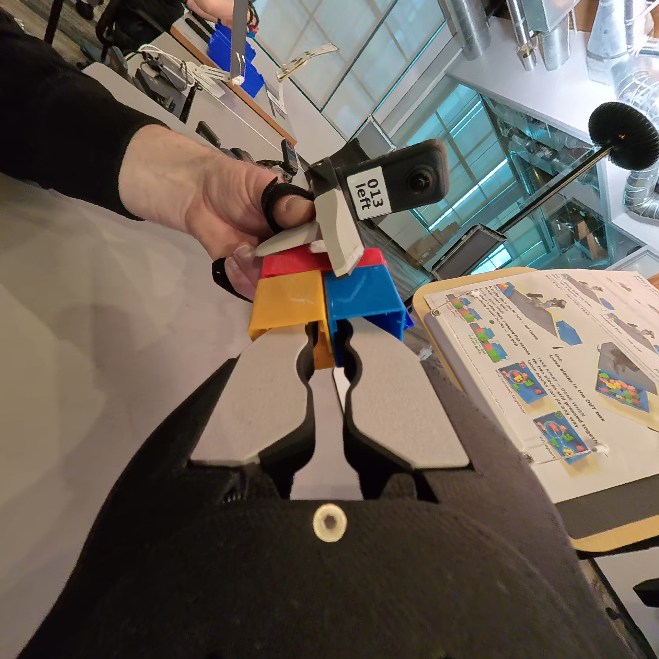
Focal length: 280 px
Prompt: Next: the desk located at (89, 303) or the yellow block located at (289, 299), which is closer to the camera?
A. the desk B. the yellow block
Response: B

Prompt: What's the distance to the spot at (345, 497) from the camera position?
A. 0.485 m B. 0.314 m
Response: B

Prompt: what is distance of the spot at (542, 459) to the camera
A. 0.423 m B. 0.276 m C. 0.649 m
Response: B

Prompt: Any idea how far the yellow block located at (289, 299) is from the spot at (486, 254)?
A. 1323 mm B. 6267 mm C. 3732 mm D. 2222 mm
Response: A

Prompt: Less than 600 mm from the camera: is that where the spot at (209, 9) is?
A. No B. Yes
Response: A

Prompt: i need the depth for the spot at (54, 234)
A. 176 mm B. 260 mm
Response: B

